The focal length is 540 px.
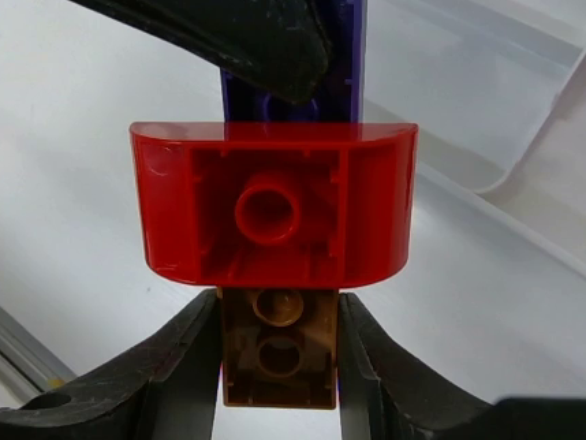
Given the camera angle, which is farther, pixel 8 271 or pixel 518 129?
pixel 8 271

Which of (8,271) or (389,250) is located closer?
(389,250)

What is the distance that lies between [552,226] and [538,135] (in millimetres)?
46

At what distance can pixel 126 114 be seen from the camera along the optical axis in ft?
1.203

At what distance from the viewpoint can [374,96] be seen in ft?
0.985

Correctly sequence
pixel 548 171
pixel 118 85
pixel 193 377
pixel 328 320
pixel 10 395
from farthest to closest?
pixel 10 395 → pixel 118 85 → pixel 548 171 → pixel 328 320 → pixel 193 377

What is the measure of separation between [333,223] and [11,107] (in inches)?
14.93

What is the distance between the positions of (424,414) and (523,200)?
0.230 metres

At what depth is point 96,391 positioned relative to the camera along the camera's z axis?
0.078 meters

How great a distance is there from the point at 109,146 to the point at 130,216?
0.051 meters

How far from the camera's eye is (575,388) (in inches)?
10.28

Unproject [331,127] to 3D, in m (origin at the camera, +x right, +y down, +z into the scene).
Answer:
(0.008, -0.019, 0.114)

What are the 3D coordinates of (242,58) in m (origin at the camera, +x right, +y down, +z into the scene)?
(-0.010, -0.033, 0.111)

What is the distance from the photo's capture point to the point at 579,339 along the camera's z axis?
0.261m

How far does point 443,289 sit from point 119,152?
23.1 centimetres

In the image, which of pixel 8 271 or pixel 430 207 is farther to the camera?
pixel 8 271

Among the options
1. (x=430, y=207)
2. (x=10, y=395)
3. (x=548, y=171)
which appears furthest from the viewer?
(x=10, y=395)

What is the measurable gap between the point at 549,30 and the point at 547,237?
10.3 centimetres

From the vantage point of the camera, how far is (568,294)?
0.866 feet

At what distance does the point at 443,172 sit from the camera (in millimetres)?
285

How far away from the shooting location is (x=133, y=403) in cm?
7.2

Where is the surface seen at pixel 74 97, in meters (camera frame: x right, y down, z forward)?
(-0.156, -0.087, 0.384)

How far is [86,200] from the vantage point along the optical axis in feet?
1.241
